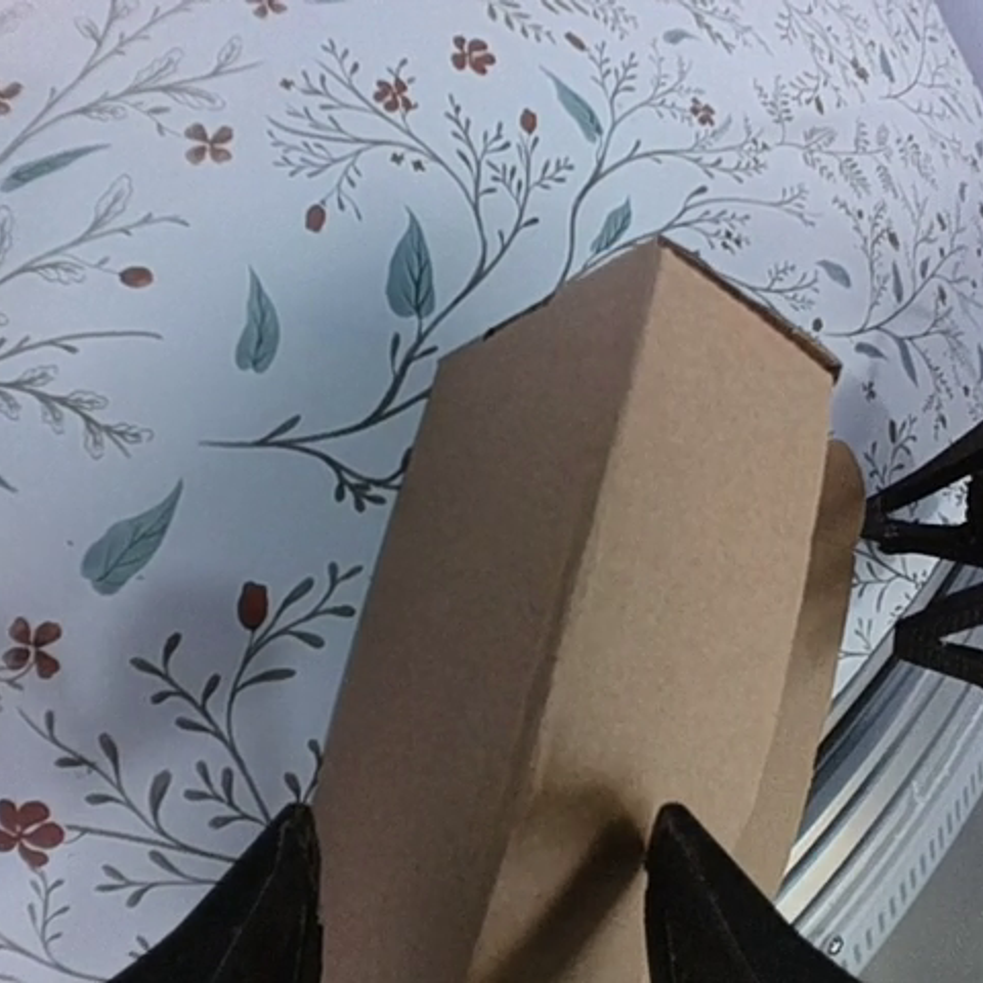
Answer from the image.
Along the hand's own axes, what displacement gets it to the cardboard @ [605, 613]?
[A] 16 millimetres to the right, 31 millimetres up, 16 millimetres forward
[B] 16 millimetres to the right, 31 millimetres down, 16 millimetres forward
A
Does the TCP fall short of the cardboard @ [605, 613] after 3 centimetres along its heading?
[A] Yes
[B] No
B
